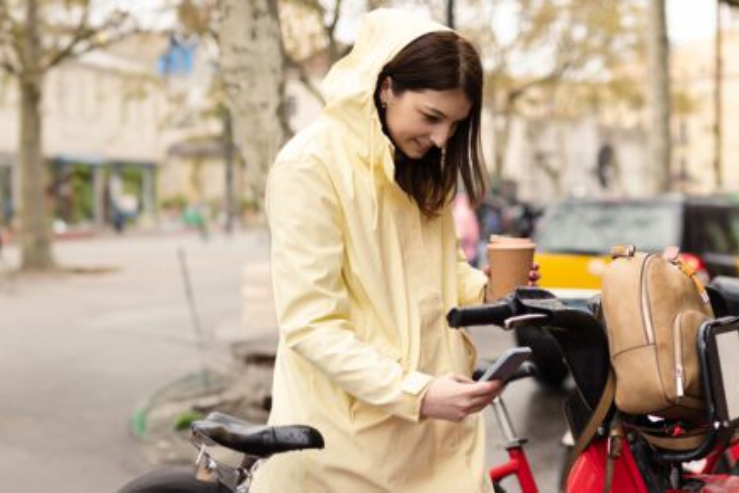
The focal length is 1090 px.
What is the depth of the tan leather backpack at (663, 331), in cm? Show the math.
Edges: (656, 253), (656, 415)
Physical span ≈ 35.9 cm
Apparent span = 415 - 253 = 162 px
Distance from the camera = focal length * physical span / apparent span = 1090 * 35.9 / 162 = 241.5 cm
